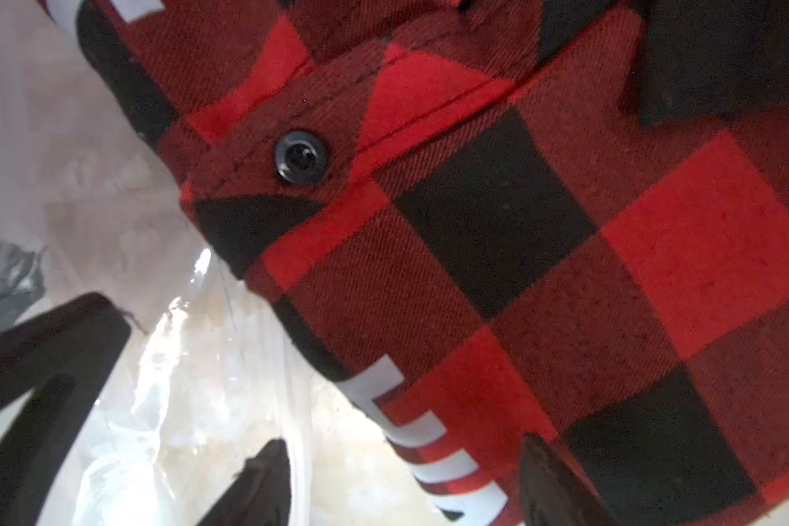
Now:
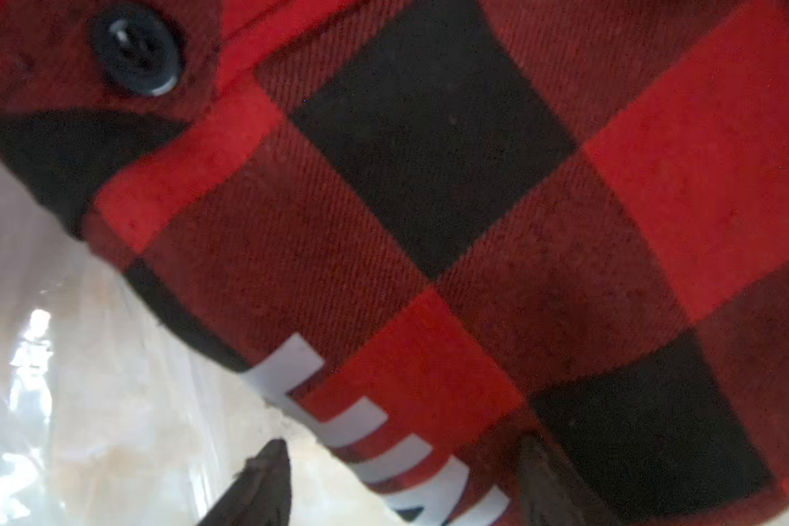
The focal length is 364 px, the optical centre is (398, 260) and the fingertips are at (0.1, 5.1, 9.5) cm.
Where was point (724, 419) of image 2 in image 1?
[712, 437]
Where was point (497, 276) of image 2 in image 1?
[537, 321]
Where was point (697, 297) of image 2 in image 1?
[686, 341]
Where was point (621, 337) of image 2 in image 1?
[630, 370]
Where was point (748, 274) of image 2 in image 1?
[724, 326]
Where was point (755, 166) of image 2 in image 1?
[724, 250]
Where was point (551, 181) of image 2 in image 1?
[577, 253]
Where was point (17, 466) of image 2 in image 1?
[134, 448]
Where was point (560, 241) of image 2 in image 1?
[584, 297]
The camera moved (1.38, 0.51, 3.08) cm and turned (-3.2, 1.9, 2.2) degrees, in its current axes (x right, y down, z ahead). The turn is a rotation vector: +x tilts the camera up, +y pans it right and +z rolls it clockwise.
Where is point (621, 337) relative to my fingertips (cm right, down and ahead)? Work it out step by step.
In image 1: (630, 370)
Lens distortion: small
With the camera's turn undone = (630, 370) rotated by (3.2, -1.9, -2.2) degrees = (614, 338)
Disparity in x = 614 − 621 = -7 px, too small to triangulate
Depth by eye ≈ 8.9 cm
Right of the camera = (x − centre x) × depth ÷ focal length = (621 − 398) × 8.9 ÷ 364 = 5.5 cm
Down from the camera = (y − centre y) × depth ÷ focal length = (337 − 260) × 8.9 ÷ 364 = 1.9 cm
From the fingertips = (right, down, depth) − fingertips = (5.5, 1.9, 8.9) − (0.1, 5.1, 9.5) = (5.4, -3.2, -0.6) cm
Between the fingers? no
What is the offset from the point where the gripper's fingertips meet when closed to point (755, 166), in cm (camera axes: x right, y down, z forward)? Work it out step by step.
In image 1: (724, 250)
Lens distortion: small
With the camera's turn undone = (724, 250) rotated by (3.2, -1.9, -2.2) degrees = (703, 218)
Disparity in x = 703 − 755 = -52 px
Pixels from centre = 703 − 398 = 305 px
Depth = (focal length × move right − pixels from centre × move ahead) ÷ disparity = (364 × 1.38 − 305 × 3.08) ÷ (-52) = (502.32 − 939.4) ÷ (-52) = -437.08 ÷ (-52) = 8.4 cm
Right of the camera ≈ 8.3 cm
Down from the camera ≈ -2.0 cm
From the fingertips = (right, down, depth) − fingertips = (8.3, -2.0, 8.4) − (0.1, 5.1, 9.5) = (8.2, -7.1, -1.1) cm
Between the fingers? no
